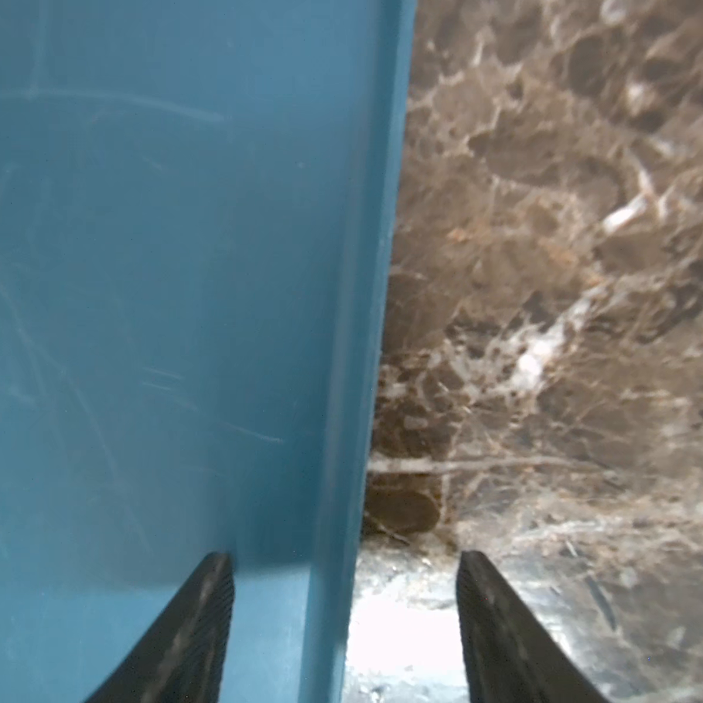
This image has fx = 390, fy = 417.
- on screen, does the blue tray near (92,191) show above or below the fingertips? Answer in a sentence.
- In the image, the blue tray near (92,191) is above the fingertips.
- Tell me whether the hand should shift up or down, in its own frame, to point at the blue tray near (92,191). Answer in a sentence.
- For pointing at the blue tray near (92,191), the required vertical shift in gripper coordinates is up.
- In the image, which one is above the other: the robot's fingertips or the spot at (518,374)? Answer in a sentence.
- In the image, the spot at (518,374) is above the robot's fingertips.
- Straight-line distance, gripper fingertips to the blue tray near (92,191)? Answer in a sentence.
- The blue tray near (92,191) sits 10.4 cm from the gripper's fingertips.
